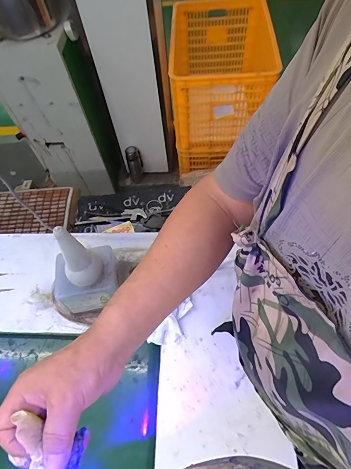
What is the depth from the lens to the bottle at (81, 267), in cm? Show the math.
Edges: (68, 231), (68, 318)
True span across the line of sight ≈ 16.5 cm
Apparent span = 318 - 231 = 87 px
Focal length ≈ 310 px
Distance from the camera = focal length * true span / apparent span = 310 * 16.5 / 87 = 58.8 cm
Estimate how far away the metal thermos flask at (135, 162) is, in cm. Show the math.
Edges: (130, 145), (139, 183)
True span across the line of sight ≈ 20.8 cm
Apparent span = sqrt((139 - 130)^2 + (183 - 145)^2) = 39 px
Distance from the camera = focal length * true span / apparent span = 310 * 20.8 / 39 = 165.3 cm
